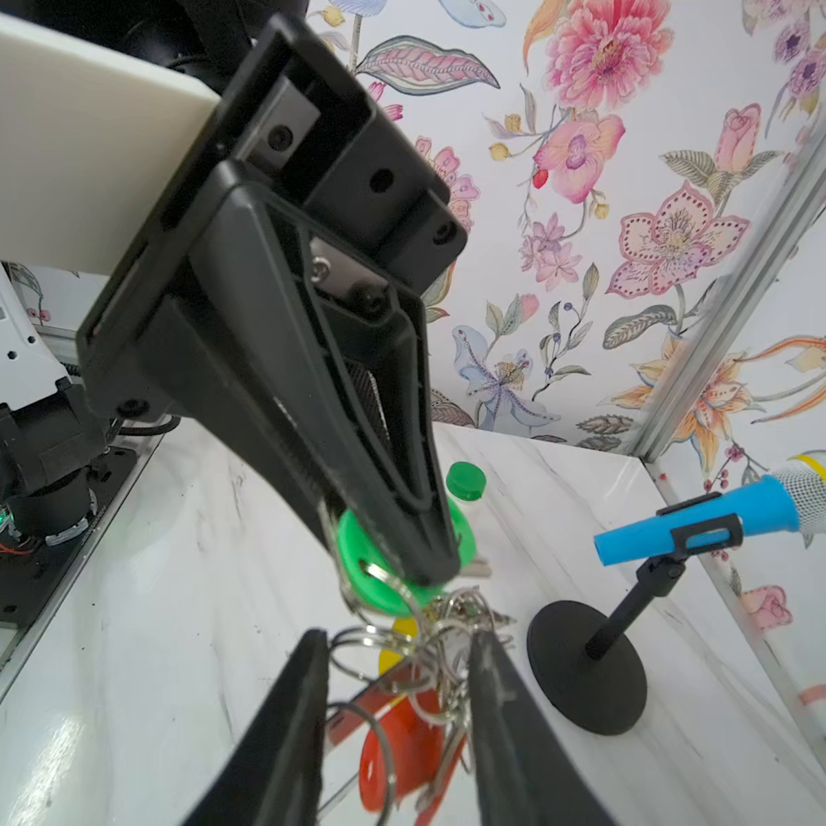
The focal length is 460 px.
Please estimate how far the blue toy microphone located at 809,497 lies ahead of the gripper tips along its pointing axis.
18.6 cm
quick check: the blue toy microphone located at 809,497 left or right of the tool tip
right
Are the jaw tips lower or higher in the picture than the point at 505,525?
lower
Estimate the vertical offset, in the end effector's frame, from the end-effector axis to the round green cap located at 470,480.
20.4 cm down
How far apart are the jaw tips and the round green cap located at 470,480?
39.2 cm
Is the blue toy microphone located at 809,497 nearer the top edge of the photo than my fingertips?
yes
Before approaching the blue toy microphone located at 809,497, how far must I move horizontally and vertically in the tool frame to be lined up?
28.5 cm right, then 11.5 cm down
